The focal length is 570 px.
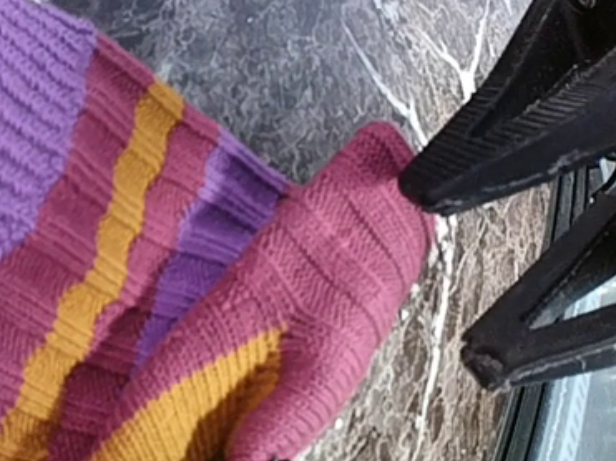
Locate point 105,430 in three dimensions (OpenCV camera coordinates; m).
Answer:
(-0.031, 0.032, 0.082)

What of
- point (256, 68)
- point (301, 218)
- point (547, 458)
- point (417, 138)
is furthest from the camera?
point (547, 458)

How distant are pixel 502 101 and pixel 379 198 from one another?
0.099ft

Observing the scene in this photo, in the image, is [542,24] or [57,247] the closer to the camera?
[57,247]

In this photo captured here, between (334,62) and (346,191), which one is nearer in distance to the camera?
(346,191)

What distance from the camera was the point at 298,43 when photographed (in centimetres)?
16.1

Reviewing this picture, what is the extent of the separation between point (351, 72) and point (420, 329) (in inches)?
3.53

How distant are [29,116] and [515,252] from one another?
0.248m

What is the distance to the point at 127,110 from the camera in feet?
0.313

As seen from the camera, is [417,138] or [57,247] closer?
[57,247]

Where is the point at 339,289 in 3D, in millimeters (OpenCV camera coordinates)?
(6, 11, 103)

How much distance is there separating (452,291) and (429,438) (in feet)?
0.187

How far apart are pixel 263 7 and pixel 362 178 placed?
72 millimetres

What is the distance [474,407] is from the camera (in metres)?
0.220

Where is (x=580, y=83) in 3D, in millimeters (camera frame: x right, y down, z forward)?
(46, -23, 86)

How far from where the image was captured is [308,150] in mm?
158

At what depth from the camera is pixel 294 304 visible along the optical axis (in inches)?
3.91

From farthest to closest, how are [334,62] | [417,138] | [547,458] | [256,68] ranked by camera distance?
[547,458] > [417,138] > [334,62] > [256,68]

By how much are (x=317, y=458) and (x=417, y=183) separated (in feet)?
0.282

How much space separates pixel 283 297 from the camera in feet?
0.325

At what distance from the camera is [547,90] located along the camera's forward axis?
0.109 metres

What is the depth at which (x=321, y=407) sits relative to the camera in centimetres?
9.5

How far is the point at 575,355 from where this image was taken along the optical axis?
101mm
